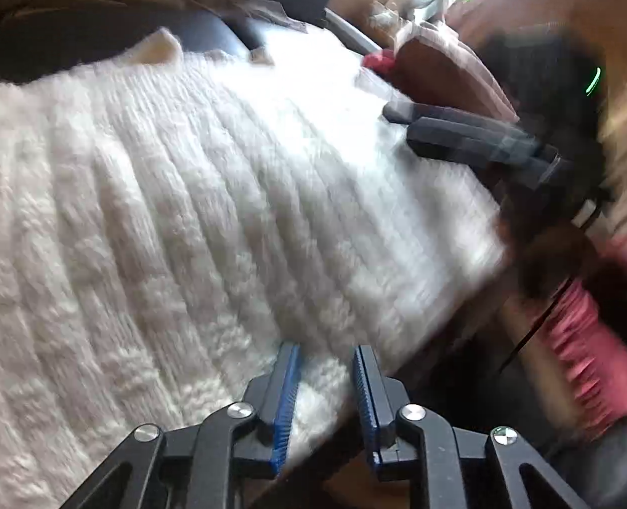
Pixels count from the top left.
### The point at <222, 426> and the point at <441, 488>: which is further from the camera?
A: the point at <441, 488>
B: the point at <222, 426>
B

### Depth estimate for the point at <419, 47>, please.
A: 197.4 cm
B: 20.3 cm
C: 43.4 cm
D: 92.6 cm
C

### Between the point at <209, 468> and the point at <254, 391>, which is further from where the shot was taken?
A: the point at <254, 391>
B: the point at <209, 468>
A

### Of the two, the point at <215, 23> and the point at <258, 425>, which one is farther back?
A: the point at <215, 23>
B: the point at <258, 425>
A

